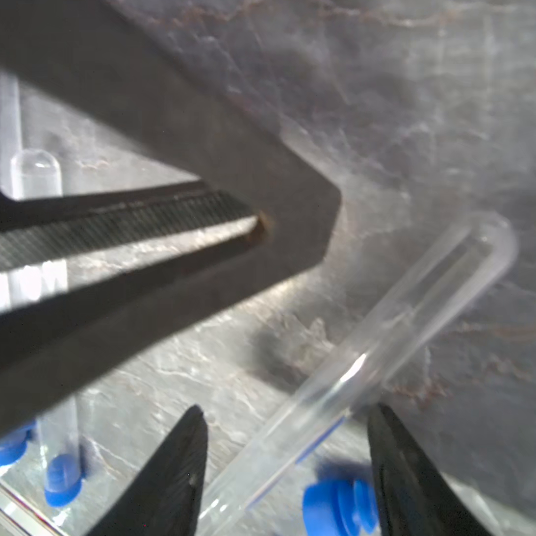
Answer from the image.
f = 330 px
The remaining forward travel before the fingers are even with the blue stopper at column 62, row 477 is 1.2 inches.
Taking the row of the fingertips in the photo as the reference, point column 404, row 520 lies below it.
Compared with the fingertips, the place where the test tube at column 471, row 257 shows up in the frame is higher.
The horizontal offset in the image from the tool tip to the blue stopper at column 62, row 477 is 4.3 inches to the left.
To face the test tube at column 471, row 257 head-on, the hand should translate 1.7 inches to the right and 2.0 inches up.
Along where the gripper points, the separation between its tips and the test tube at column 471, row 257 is 0.2 inches.
